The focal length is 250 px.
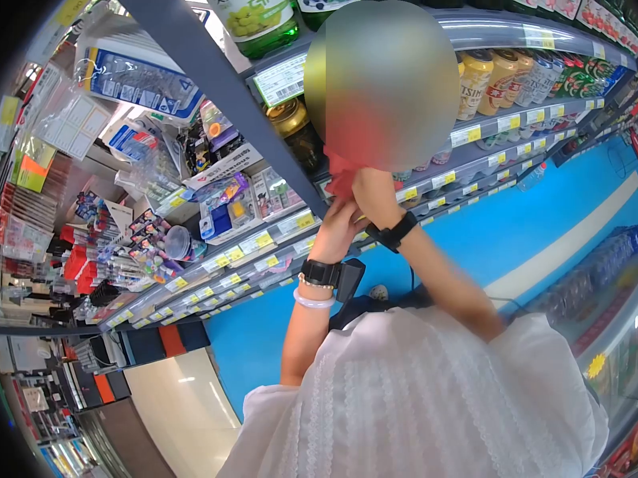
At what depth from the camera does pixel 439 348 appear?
221 millimetres

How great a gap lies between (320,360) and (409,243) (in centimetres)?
20.9

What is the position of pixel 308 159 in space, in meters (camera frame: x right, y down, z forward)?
(-0.019, -0.139, 0.414)

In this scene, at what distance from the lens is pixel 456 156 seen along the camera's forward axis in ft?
2.063

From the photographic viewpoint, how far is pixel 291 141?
1.112ft

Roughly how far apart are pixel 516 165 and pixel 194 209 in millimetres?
1365

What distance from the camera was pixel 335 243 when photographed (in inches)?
14.91

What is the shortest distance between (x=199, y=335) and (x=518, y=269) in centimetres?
289.6

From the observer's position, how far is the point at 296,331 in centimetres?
38.6

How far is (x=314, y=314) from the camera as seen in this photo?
391 mm

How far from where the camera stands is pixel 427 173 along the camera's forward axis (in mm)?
646

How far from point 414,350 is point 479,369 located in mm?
79

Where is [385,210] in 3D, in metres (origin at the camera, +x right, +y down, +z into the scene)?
(0.095, -0.041, 0.341)

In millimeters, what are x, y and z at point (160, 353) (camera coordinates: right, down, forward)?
(-967, 660, 1119)

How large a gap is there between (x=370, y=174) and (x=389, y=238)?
0.100m

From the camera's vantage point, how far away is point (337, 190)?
39.8 centimetres

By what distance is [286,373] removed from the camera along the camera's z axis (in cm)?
37.5
